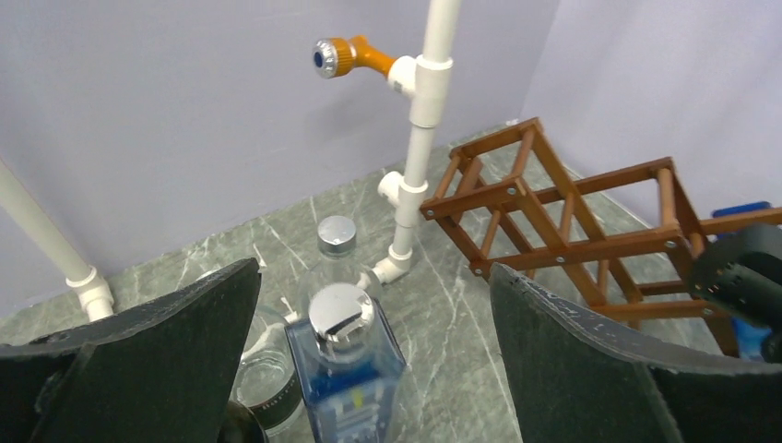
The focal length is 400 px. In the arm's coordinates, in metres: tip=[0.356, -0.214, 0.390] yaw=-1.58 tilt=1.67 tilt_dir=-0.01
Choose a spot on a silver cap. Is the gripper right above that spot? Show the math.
Silver cap: pixel (340, 305)
Going straight down, the gripper lands at: (365, 387)
Error right in the picture: about -0.016 m
Error up in the picture: about 0.025 m
Picture right, in the arm's axes = (cos(yaw), sin(yaw)) = (cos(-1.58), sin(-1.58)) = (-0.009, -1.000)
Picture up, in the arm's axes = (-sin(yaw), cos(yaw)) = (1.000, -0.009)
Move = error right * picture right + error up * picture up = -0.016 * (-0.009, -1.000) + 0.025 * (1.000, -0.009) = (0.025, 0.016) m
Goal = tip + move = (0.356, -0.214) + (0.025, 0.016) = (0.381, -0.198) m
Length of the move = sqrt(0.025^2 + 0.016^2) = 0.030 m
Lined up (within 0.02 m)? 0.030 >= 0.02, so no
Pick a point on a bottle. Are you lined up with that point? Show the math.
Bottle: pixel (349, 359)
Going straight down, the gripper lands at: (365, 387)
Error right in the picture: about -0.010 m
Error up in the picture: about 0.008 m
Picture right, in the arm's axes = (cos(yaw), sin(yaw)) = (cos(-1.58), sin(-1.58)) = (-0.009, -1.000)
Picture up, in the arm's axes = (-sin(yaw), cos(yaw)) = (1.000, -0.009)
Move = error right * picture right + error up * picture up = -0.010 * (-0.009, -1.000) + 0.008 * (1.000, -0.009) = (0.008, 0.010) m
Goal = tip + move = (0.356, -0.214) + (0.008, 0.010) = (0.364, -0.204) m
Length of the move = sqrt(0.008^2 + 0.010^2) = 0.013 m
Lined up (within 0.02 m)? 0.013 < 0.02, so yes
